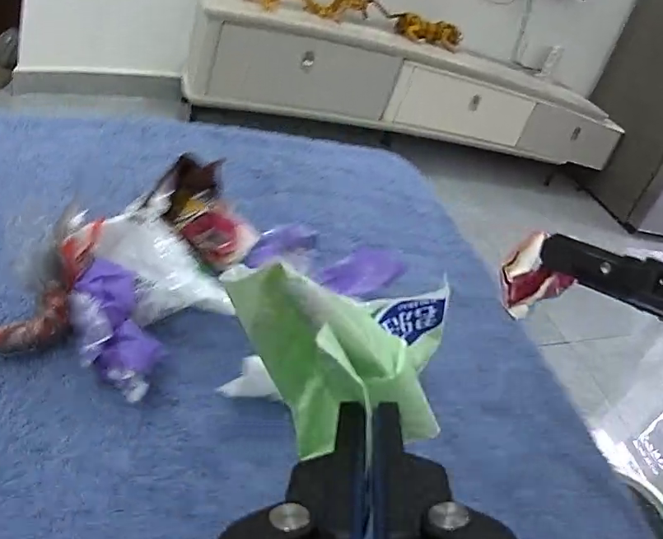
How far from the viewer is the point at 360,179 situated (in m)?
0.493

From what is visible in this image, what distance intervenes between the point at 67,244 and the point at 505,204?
1716mm

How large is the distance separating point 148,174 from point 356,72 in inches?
48.83

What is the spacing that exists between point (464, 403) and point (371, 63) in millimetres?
1396

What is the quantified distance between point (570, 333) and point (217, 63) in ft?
4.086

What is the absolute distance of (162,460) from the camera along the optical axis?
0.221 m

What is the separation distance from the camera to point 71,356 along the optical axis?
249mm

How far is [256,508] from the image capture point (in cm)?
21.6

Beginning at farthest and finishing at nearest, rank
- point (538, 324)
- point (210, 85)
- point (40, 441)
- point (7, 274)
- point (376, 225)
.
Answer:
point (210, 85) → point (538, 324) → point (376, 225) → point (7, 274) → point (40, 441)

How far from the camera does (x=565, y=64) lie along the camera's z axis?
202.5cm

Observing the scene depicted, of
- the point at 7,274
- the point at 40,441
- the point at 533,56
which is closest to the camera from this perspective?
the point at 40,441

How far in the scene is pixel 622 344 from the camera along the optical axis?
1286mm

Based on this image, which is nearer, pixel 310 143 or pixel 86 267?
pixel 86 267

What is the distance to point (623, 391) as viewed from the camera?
3.660 feet

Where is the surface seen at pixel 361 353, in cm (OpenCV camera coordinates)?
(0.8, 2.2, 13.3)

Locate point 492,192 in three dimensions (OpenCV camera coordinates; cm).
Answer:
(60.1, -29.1, 180.8)

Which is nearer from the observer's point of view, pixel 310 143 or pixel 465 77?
pixel 310 143

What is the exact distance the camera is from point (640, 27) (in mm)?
1852

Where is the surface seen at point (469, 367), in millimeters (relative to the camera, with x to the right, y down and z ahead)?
(94, 67, 330)

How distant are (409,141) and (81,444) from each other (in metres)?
1.872

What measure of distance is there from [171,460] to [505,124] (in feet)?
6.109

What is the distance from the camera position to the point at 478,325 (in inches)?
14.49

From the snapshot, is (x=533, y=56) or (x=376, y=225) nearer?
(x=376, y=225)
